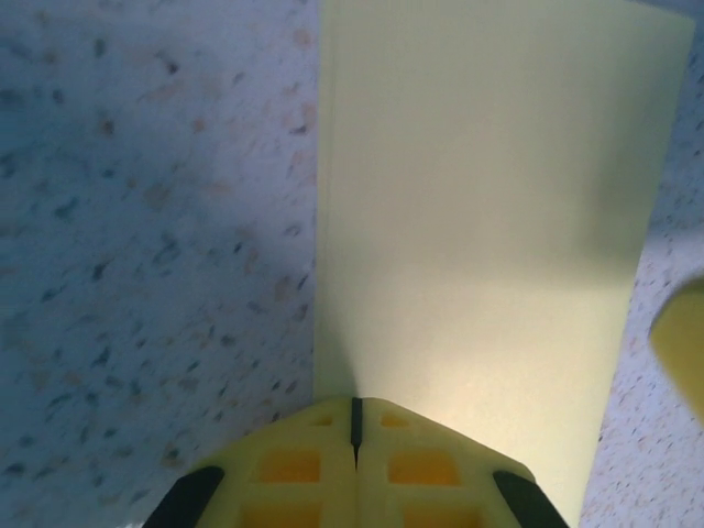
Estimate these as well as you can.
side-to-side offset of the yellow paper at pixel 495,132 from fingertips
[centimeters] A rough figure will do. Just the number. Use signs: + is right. +3
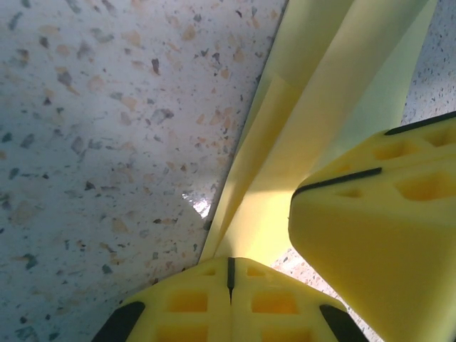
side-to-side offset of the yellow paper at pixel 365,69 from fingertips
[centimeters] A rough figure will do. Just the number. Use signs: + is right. +5
